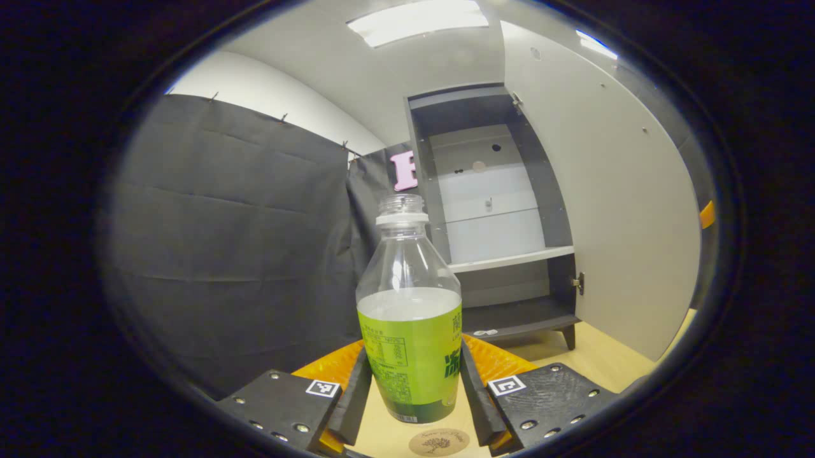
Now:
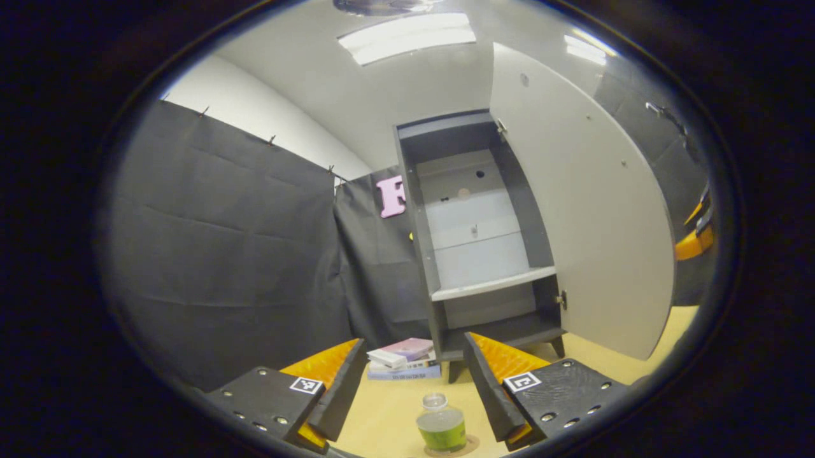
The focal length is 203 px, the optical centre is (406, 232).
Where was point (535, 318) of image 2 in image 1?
[548, 302]
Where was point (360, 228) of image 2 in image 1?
[372, 201]
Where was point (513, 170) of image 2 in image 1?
[531, 145]
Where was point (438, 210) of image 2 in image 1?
[451, 181]
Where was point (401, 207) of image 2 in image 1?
[415, 181]
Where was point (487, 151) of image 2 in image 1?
[503, 126]
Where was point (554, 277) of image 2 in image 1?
[571, 257]
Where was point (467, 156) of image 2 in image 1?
[483, 130]
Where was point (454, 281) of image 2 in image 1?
[464, 255]
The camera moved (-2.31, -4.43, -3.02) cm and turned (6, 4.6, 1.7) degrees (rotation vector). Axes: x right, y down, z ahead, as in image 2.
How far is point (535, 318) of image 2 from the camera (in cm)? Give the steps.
Same point in image 1: (548, 302)
Lens distortion: too large to triangulate
Estimated depth ≈ 55.1 cm
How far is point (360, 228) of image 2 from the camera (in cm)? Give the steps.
Same point in image 1: (372, 201)
Lens distortion: small
Corrected for the turn = (372, 201) rotated by (-6, -4.6, -1.7) degrees = (355, 223)
Parallax in x = 355 - 360 = -5 px, too small to triangulate
Estimated depth ≈ 136.4 cm
